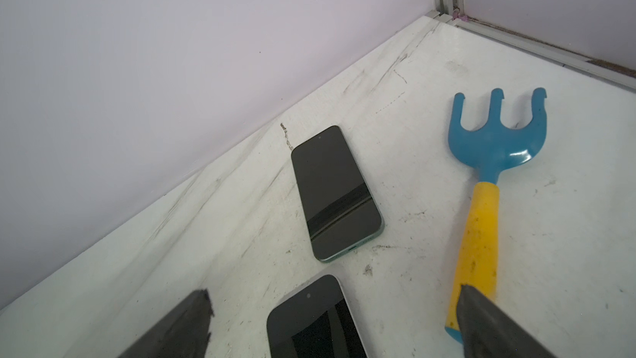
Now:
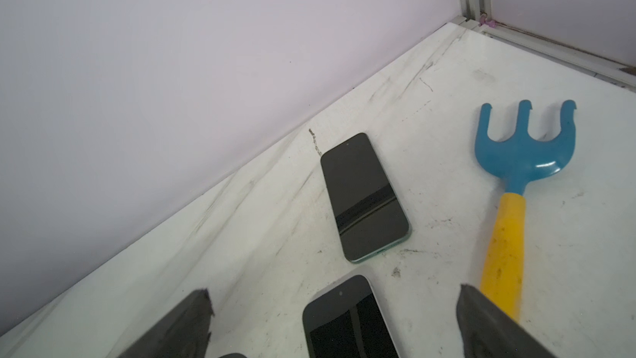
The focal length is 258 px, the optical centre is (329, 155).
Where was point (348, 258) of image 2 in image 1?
[318, 257]
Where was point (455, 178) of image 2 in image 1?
[428, 170]
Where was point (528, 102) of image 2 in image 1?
[500, 91]
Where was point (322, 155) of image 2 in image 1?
[293, 149]
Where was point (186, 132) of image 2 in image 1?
[144, 127]
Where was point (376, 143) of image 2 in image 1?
[349, 135]
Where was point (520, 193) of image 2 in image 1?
[494, 182]
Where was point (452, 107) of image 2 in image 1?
[426, 98]
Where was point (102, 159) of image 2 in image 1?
[45, 157]
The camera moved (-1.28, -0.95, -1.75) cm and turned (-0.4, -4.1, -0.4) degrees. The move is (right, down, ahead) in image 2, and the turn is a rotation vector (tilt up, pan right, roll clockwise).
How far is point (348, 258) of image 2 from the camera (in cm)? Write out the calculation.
Same point in image 1: (318, 257)
Lens distortion: small, but non-square pixels can throw off triangulation
Depth by eye ~ 25.4 cm
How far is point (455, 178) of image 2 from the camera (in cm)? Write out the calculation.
Same point in image 1: (428, 170)
Lens distortion: small
Without the rotation = (428, 170) rotated by (0.4, 4.1, 0.4) degrees = (450, 169)
Parallax in y = 169 - 178 = -9 px, too small to triangulate
Depth by eye ~ 25.6 cm
